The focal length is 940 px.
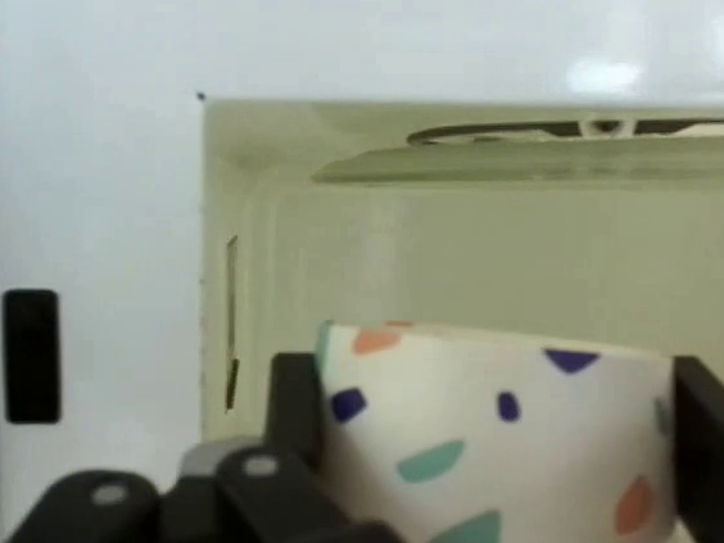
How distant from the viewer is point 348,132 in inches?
8.57

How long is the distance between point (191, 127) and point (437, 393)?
0.078m

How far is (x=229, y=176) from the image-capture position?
8.27 inches

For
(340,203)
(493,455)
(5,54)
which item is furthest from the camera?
(340,203)

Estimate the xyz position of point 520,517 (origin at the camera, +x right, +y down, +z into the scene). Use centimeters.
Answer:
(2.2, 3.4, 13.0)

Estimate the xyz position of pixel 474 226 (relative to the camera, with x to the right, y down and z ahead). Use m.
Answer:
(0.058, -0.023, 0.498)

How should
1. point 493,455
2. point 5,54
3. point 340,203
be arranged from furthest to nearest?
point 340,203
point 5,54
point 493,455

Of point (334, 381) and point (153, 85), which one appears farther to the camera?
point (153, 85)

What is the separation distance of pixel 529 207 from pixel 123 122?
344 mm

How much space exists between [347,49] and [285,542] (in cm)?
11.0

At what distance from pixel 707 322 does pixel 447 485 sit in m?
0.418

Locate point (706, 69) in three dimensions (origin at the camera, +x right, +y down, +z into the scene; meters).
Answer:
(0.068, -0.040, 0.191)

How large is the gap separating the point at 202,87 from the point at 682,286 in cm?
38.5

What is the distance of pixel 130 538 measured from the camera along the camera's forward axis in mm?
105

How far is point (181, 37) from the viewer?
0.586 ft

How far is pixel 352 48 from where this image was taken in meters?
0.183

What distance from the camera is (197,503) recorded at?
120 millimetres

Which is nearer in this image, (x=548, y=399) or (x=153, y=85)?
(x=548, y=399)

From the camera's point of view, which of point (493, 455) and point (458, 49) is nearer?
point (493, 455)

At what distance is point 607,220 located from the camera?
0.496 meters

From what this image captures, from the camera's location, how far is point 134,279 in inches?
7.18

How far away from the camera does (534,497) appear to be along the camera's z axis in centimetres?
13.1
